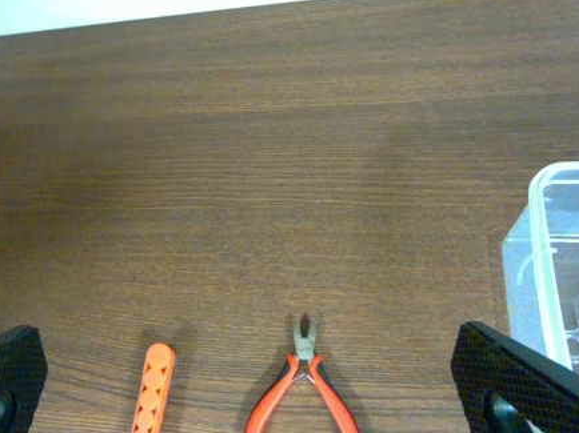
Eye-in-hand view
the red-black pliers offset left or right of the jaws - right by 3.9 centimeters
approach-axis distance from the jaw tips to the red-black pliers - 15.9 centimeters
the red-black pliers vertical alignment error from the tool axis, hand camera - down by 17.5 centimeters
